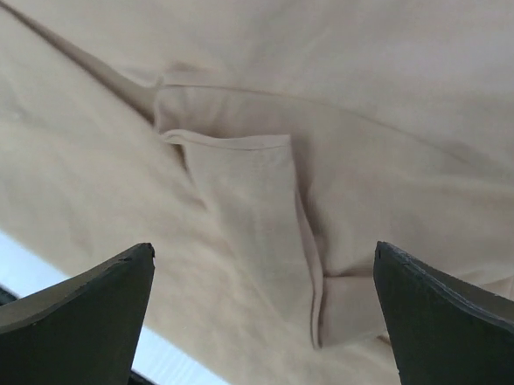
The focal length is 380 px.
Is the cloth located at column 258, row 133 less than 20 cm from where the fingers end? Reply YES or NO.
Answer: YES.
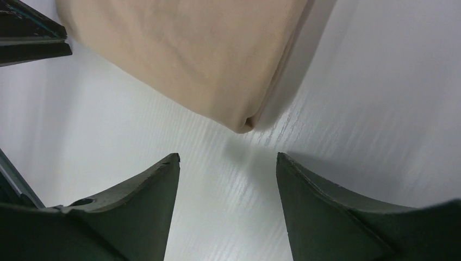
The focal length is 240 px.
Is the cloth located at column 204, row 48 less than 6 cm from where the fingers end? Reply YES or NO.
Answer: NO.
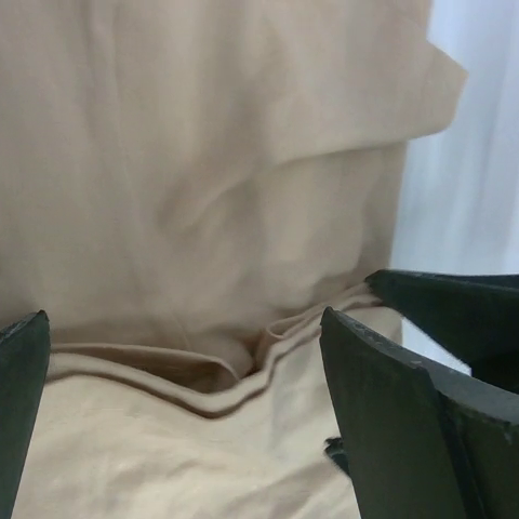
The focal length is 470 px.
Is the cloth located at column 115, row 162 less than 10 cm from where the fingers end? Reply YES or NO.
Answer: YES.
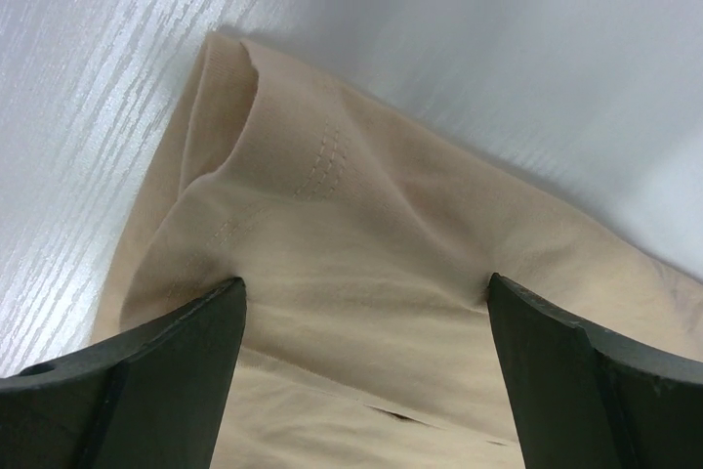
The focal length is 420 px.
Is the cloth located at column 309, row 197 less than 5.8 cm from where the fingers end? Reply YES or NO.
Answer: YES.
